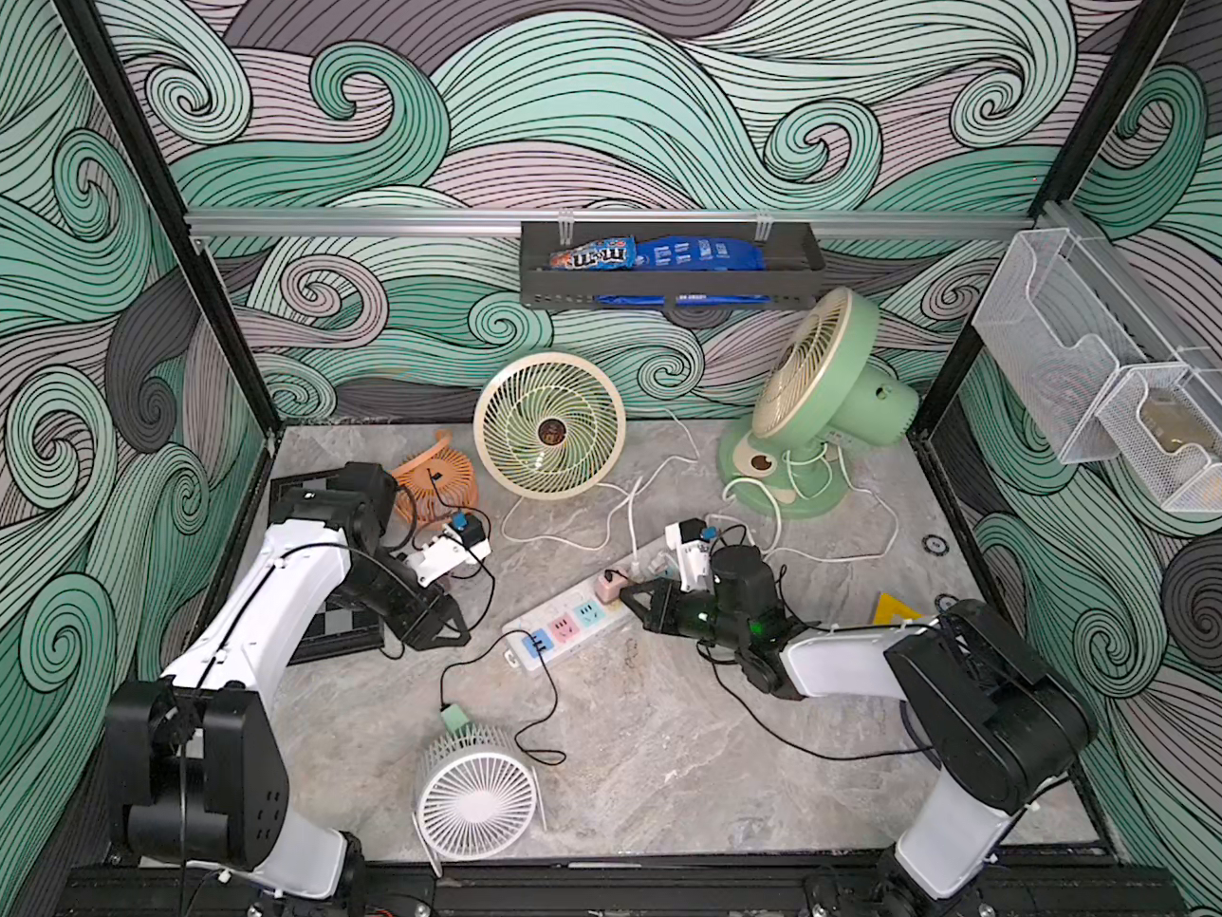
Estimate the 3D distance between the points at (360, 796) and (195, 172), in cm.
84.2
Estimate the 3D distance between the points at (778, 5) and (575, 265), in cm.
37.2
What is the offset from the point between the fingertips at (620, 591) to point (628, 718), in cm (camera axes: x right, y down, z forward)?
0.8, 15.9, -2.7
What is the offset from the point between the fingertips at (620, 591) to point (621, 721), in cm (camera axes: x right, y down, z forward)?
-0.1, 16.2, -3.1
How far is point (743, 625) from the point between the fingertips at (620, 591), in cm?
21.5
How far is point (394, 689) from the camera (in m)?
0.912
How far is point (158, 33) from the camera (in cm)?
80.0
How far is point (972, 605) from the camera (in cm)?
53.9
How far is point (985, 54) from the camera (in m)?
0.819
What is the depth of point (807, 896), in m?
0.756
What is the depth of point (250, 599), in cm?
51.2
